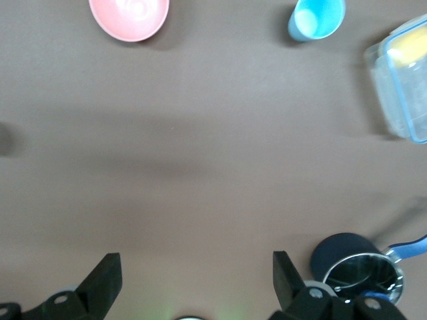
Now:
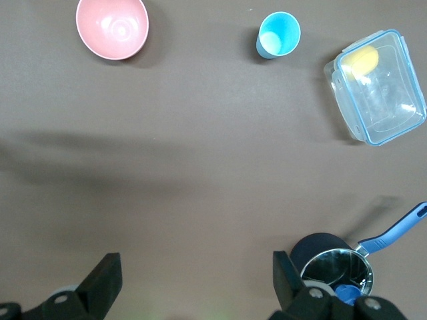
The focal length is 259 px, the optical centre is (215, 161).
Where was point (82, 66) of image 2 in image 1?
[96, 48]
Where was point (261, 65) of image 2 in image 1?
[293, 49]
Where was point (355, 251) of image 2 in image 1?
[385, 255]
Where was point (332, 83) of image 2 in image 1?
[373, 70]
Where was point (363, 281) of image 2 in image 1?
[392, 286]
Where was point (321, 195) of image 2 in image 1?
[351, 193]
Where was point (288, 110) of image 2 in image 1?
[320, 100]
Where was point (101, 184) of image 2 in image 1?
[116, 175]
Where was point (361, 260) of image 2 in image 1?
[391, 265]
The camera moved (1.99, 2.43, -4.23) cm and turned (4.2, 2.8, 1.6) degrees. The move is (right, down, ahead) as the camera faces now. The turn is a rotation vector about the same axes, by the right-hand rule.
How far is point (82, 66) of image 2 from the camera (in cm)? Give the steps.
Match in image 1: (96, 48)
Lens distortion: small
With the camera's turn undone = (96, 48) rotated by (-4.2, -2.8, -1.6) degrees = (81, 71)
Shift in y = 71 - 66 = 5 px, too small to triangulate
Estimated depth: about 54.4 cm
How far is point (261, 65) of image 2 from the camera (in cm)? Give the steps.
Match in image 1: (293, 49)
Lens distortion: small
With the camera's turn undone = (293, 49) rotated by (-4.2, -2.8, -1.6) degrees = (275, 70)
Shift in x = 275 - 261 = 14 px
Pixels from centre = 275 - 215 = 60 px
Depth = (focal length * move right - pixels from centre * move ahead) / shift = (259 * 1.99 - 60 * (-4.23)) / 14 = (515.41 - (-253.8)) / 14 = 769.21 / 14 = 54.9 cm
